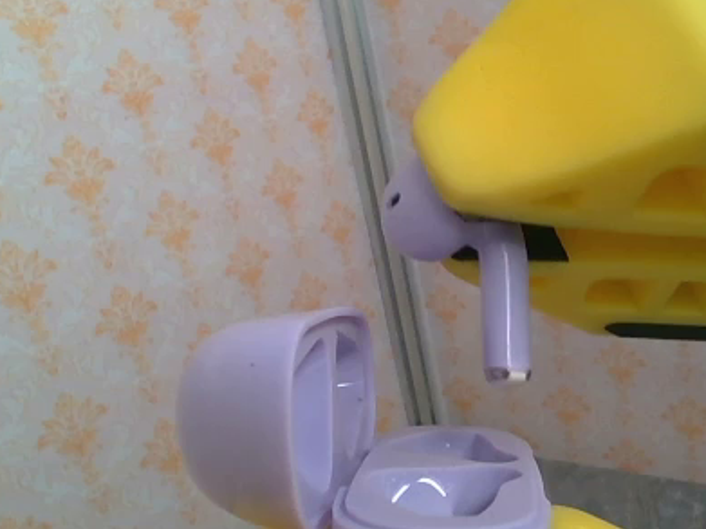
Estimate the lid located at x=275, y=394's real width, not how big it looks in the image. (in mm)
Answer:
Approx. 20 mm
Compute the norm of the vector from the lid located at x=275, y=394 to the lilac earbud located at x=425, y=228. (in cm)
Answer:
Approx. 4 cm
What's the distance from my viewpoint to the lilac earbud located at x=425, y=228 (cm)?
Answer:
Approx. 9 cm
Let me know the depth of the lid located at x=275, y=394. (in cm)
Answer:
Approx. 6 cm
